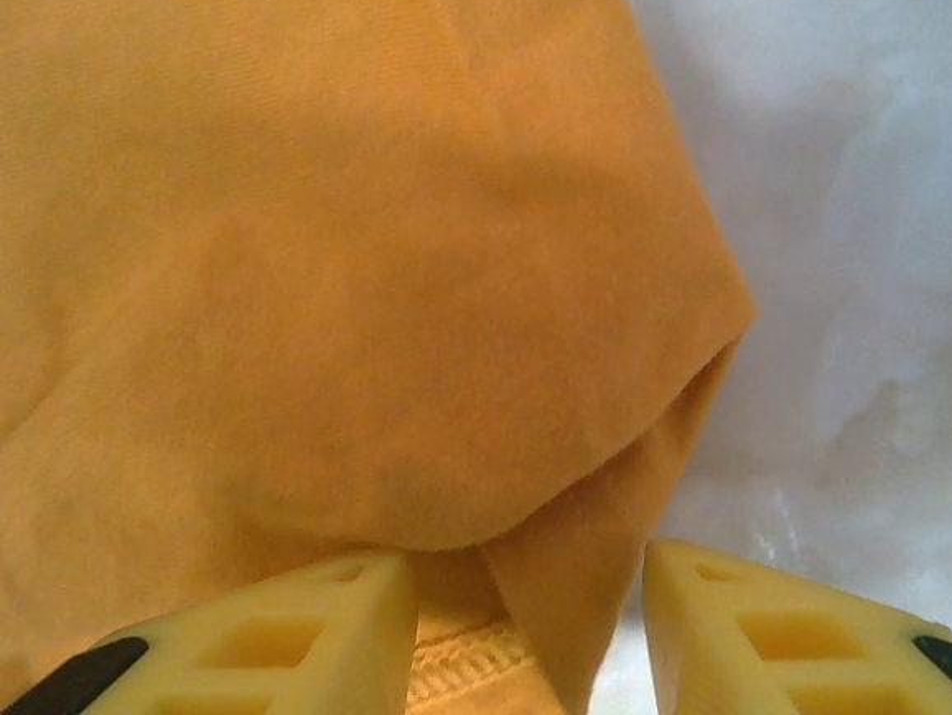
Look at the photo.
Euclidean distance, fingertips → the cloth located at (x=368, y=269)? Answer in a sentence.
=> Distance from the claw tips to the cloth located at (x=368, y=269) is estimated at 0.050 metres.
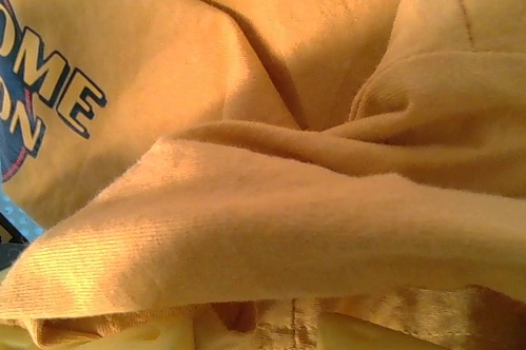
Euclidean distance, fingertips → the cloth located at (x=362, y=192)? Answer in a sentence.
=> Distance from the claw tips to the cloth located at (x=362, y=192) is estimated at 0.044 metres.
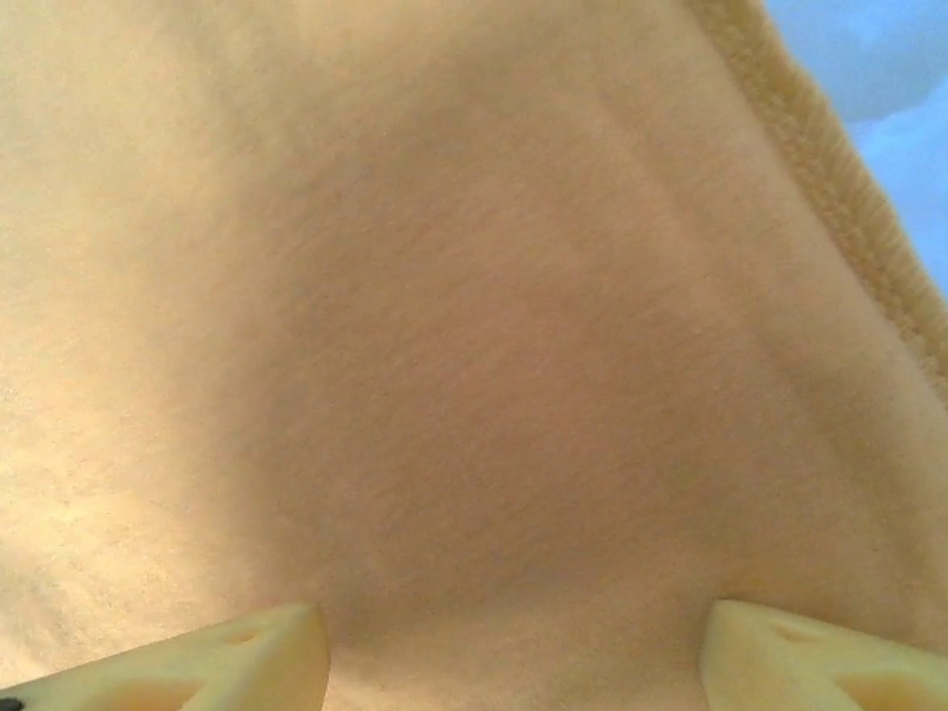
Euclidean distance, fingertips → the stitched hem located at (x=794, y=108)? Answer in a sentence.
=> Distance from the claw tips to the stitched hem located at (x=794, y=108) is estimated at 0.081 metres.
